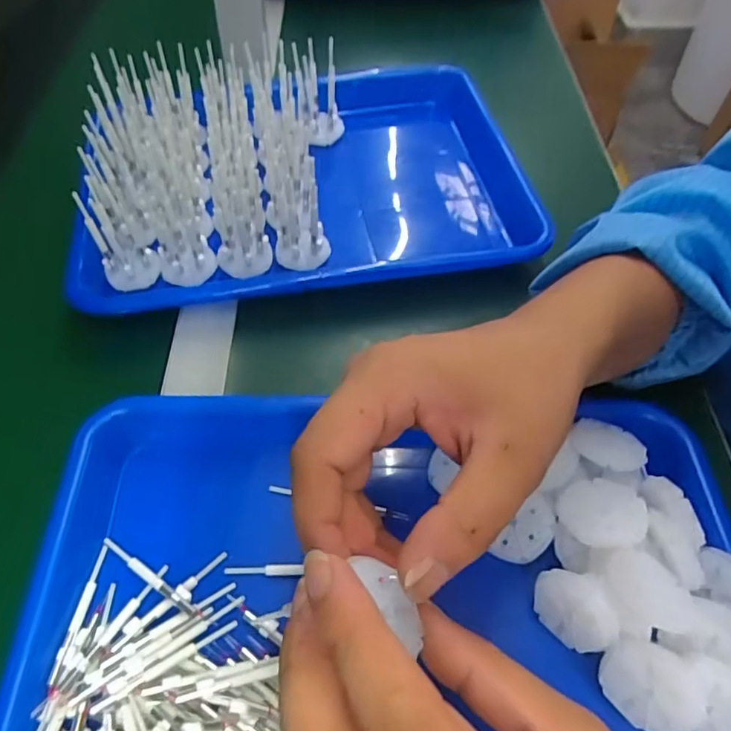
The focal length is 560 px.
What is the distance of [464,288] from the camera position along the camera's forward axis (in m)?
0.399

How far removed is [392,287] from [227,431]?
0.165 m

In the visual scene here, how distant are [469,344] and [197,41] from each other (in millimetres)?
1986

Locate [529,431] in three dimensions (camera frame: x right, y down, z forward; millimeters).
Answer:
(58, 24, 204)

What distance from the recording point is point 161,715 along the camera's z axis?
0.222 m

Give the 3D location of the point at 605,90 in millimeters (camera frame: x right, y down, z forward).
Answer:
(491, -563, 1232)

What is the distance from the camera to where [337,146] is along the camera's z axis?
1.635 ft

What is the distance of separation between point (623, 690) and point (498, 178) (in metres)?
0.366

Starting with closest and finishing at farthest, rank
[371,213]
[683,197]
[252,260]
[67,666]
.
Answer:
[67,666], [683,197], [252,260], [371,213]

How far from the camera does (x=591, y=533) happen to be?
0.261 m

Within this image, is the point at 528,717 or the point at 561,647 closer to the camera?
the point at 528,717

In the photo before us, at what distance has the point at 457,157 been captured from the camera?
1.610ft

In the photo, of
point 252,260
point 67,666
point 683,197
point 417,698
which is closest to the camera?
point 417,698

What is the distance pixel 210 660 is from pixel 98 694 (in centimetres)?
4.8

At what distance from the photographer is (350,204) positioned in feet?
1.451

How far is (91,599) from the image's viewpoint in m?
0.257

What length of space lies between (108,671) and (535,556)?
20.7 cm

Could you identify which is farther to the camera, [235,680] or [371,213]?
[371,213]

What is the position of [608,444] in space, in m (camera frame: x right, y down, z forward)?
(0.125, 0.042, 0.297)

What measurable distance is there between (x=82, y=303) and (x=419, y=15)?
1.991ft

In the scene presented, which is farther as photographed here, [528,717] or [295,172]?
[295,172]

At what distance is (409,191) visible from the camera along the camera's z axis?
466mm

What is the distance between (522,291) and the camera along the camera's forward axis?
1.298 feet
